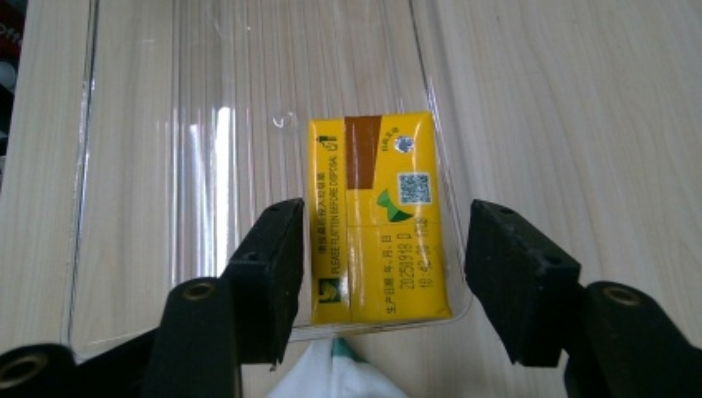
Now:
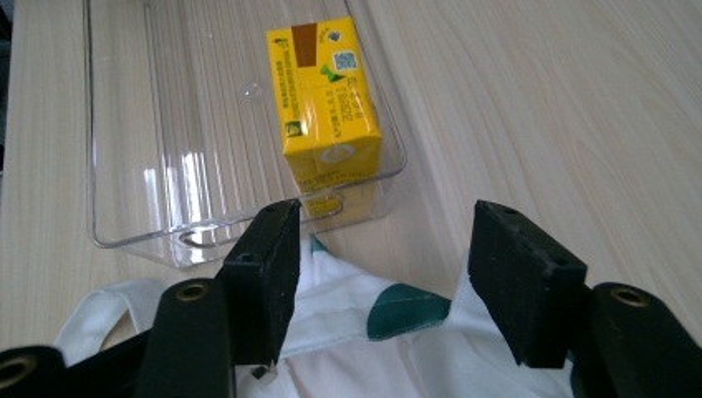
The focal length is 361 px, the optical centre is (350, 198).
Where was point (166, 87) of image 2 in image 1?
[188, 101]
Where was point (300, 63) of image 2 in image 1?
[350, 183]
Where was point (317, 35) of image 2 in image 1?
[379, 138]
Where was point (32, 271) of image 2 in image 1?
[21, 306]
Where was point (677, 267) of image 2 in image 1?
out of view
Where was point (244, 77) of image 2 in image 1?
[279, 100]
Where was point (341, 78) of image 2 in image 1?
[406, 218]
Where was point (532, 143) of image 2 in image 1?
[619, 236]
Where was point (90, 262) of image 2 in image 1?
[83, 307]
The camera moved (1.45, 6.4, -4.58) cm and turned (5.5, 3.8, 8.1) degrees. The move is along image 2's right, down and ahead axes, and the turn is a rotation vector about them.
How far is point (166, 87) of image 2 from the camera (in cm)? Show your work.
Match in image 1: (188, 101)
Lens distortion: small
With the camera's turn undone = (188, 101) rotated by (-5.5, -3.8, -8.1) degrees = (152, 160)
Shift in y = 160 - 87 = 73 px
Pixels from centre = 160 - 198 = -38 px
Depth = (focal length · move down - pixels from centre · move ahead) / shift = (361 · 6.4 - (-38) · (-4.58)) / 73 = (2310.4 - 174.04) / 73 = 2136.36 / 73 = 29.3 cm
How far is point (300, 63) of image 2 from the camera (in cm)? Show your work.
Match in image 1: (350, 183)
Lens distortion: small
With the camera's turn undone = (350, 183) rotated by (-5.5, -3.8, -8.1) degrees = (326, 219)
Shift in y = 219 - 63 = 156 px
Pixels from centre = 219 - 198 = 21 px
Depth = (focal length · move down - pixels from centre · move ahead) / shift = (361 · 6.4 - 21 · (-4.58)) / 156 = (2310.4 - (-96.18)) / 156 = 2406.58 / 156 = 15.4 cm
